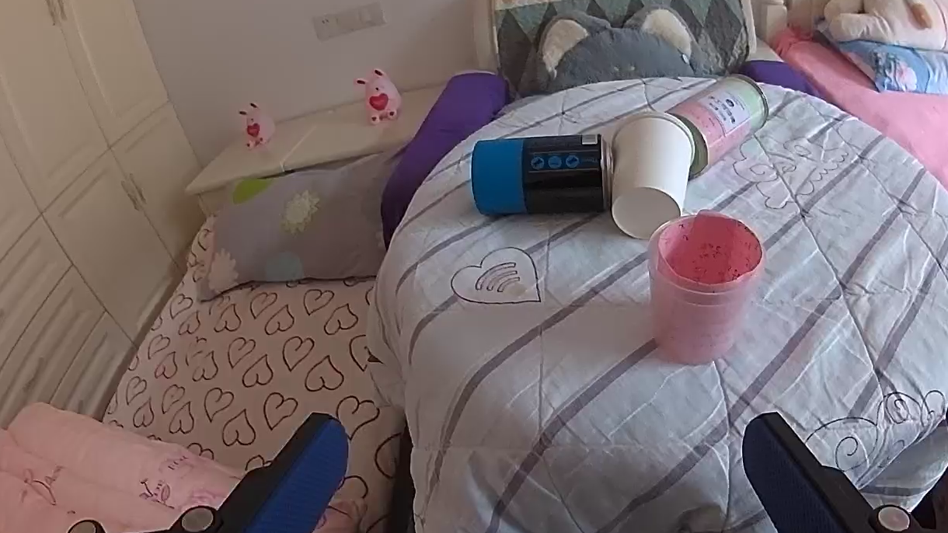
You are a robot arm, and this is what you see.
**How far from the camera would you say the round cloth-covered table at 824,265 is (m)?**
Estimated at 0.319 m.

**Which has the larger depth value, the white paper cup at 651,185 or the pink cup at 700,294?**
The white paper cup, I'd say.

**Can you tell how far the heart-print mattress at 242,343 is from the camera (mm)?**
The heart-print mattress at 242,343 sits about 979 mm away.

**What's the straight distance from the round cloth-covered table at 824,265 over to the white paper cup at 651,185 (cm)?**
Around 14.8 cm.

